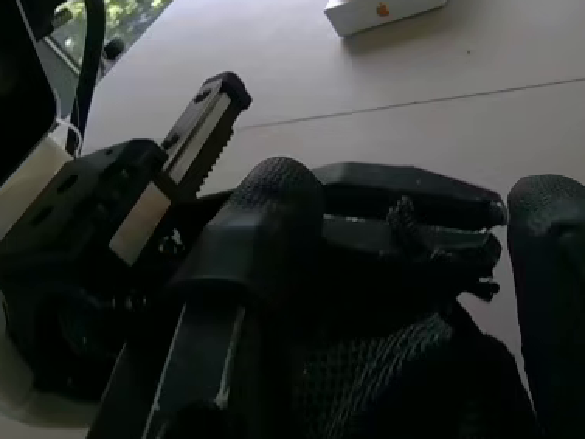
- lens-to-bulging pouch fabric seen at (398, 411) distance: 10.7 cm
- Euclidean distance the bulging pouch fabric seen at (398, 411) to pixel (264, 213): 4.5 cm
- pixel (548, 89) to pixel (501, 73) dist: 3.5 cm
